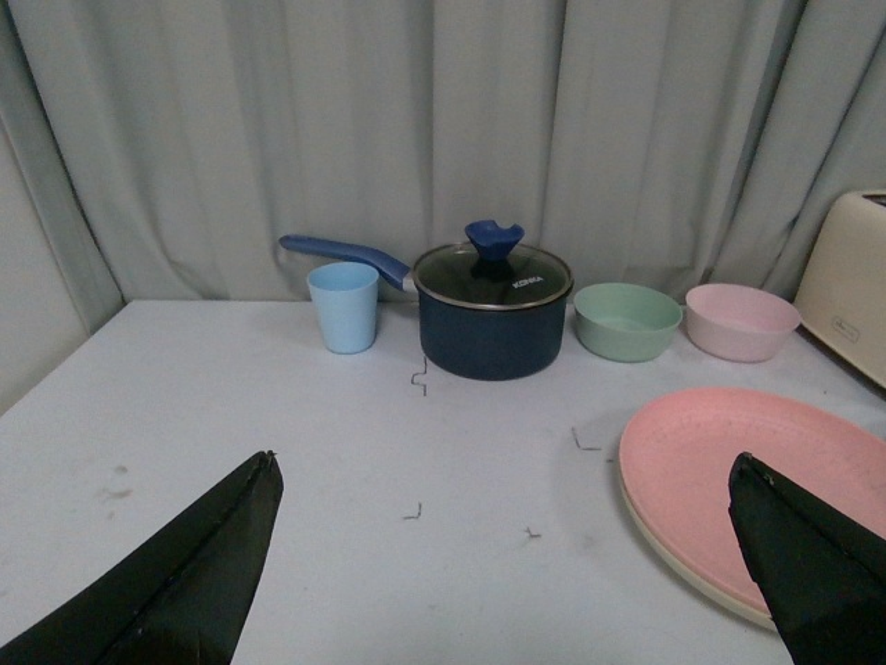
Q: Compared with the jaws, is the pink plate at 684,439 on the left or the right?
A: right
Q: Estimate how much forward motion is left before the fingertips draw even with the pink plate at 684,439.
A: 0.295 meters
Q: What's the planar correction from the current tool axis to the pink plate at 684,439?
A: 0.203 meters right / 0.246 meters down
